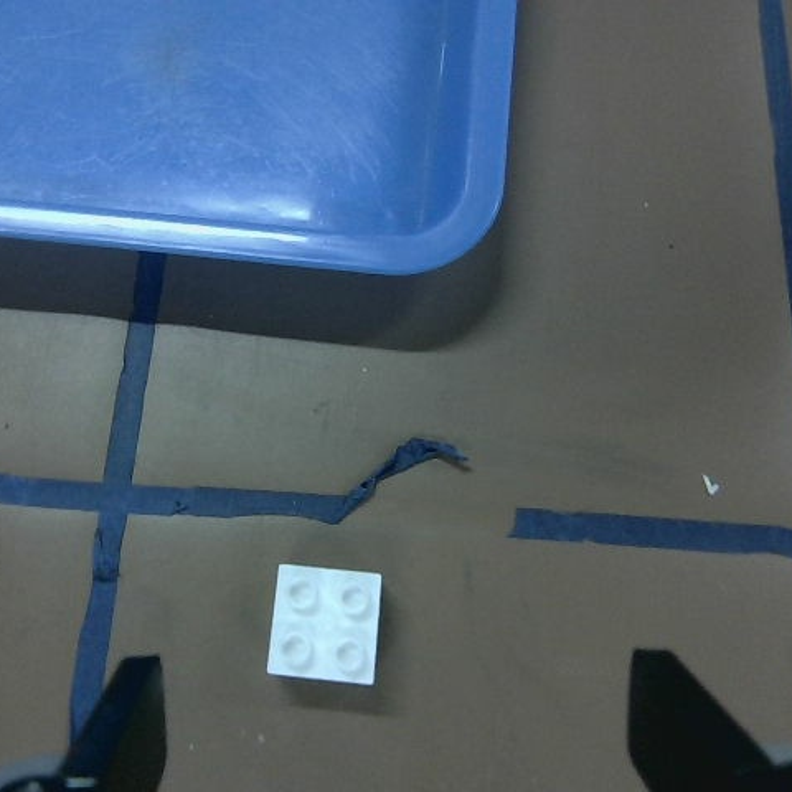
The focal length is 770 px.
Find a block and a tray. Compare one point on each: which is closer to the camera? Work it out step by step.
Block: pixel (325, 609), depth ~ 23.0 cm
Tray: pixel (311, 132), depth ~ 30.2 cm
Comparison: 23.0 < 30.2
Closer: block
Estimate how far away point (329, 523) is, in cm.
25.9
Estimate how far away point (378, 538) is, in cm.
25.7
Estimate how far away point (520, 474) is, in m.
0.262
